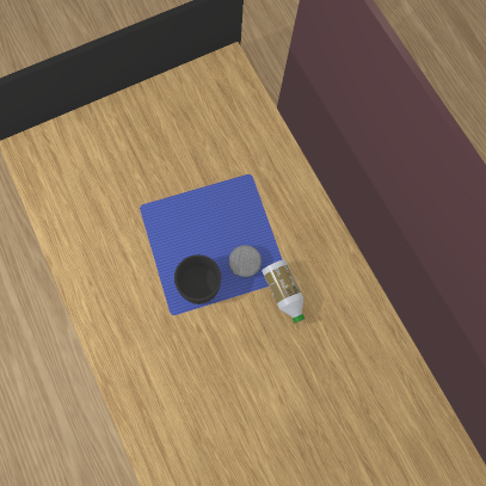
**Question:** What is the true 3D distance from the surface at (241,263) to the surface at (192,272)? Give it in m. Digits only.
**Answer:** 0.13

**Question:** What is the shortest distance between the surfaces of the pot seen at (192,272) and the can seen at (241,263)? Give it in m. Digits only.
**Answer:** 0.03

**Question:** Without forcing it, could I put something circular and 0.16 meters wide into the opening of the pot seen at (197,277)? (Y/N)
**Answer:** N

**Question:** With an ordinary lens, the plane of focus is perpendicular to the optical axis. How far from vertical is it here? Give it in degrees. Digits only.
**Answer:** 73

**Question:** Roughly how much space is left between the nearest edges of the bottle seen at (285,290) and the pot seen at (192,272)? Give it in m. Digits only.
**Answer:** 0.11

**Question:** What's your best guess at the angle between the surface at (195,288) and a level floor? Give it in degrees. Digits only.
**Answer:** 0

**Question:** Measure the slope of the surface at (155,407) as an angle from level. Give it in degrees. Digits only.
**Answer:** 0

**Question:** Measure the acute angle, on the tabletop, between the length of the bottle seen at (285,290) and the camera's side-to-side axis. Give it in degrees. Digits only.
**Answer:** 66

